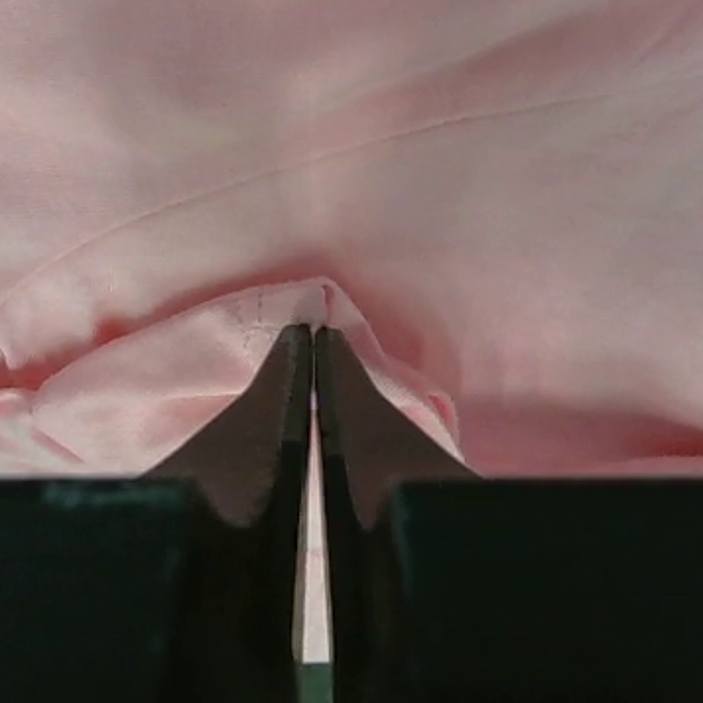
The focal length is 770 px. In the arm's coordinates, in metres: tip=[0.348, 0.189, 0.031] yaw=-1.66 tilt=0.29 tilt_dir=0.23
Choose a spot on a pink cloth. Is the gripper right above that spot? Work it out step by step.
Pink cloth: pixel (274, 20)
Spot straight below the gripper: (317, 304)
Error right in the picture: about -0.007 m
Error up in the picture: about 0.058 m
Picture right, in the arm's axes = (cos(yaw), sin(yaw)) = (cos(-1.66), sin(-1.66)) = (-0.089, -0.996)
Picture up, in the arm's axes = (-sin(yaw), cos(yaw)) = (0.996, -0.089)
Move = error right * picture right + error up * picture up = -0.007 * (-0.089, -0.996) + 0.058 * (0.996, -0.089) = (0.058, 0.002) m
Target = tip + move = (0.348, 0.189) + (0.058, 0.002) = (0.406, 0.191) m
Distance to move = sqrt(0.058^2 + 0.002^2) = 0.058 m
Lined up (within 0.02 m)? 0.058 >= 0.02, so no
